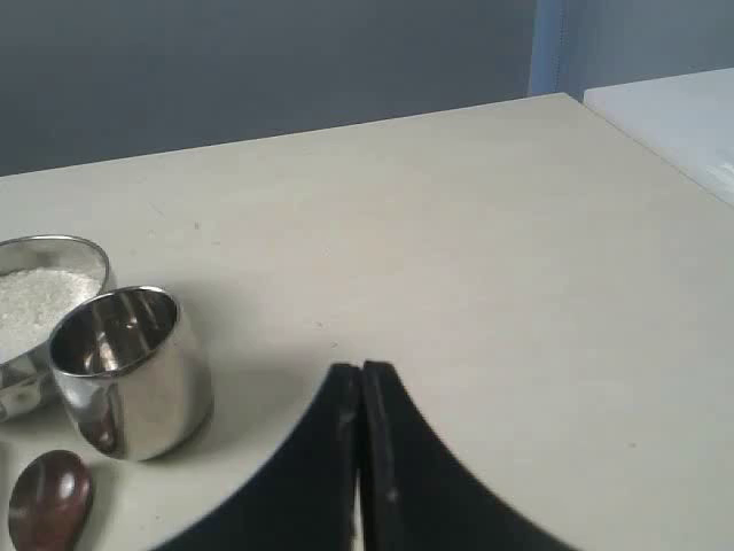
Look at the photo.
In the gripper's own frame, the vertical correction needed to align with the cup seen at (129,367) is 69 millimetres down.
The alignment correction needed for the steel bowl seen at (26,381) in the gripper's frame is 181 millimetres left and 102 millimetres down.
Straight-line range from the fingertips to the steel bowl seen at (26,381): 266 millimetres.
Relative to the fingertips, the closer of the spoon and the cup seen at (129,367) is the cup.
